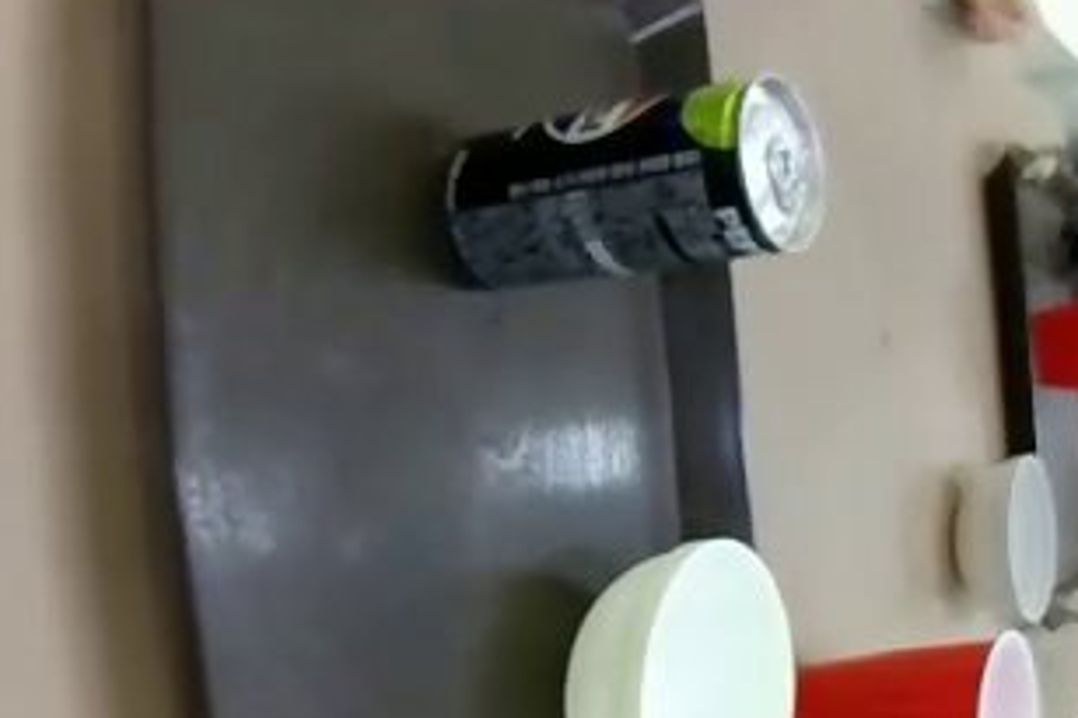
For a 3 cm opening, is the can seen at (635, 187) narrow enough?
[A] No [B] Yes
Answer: A
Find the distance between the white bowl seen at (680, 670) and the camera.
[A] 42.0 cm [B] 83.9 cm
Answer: A
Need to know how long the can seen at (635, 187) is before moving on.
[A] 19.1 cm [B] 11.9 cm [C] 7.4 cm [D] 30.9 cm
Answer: B
